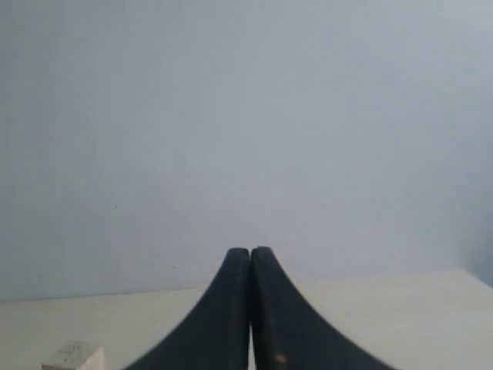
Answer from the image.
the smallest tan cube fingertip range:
17 inches
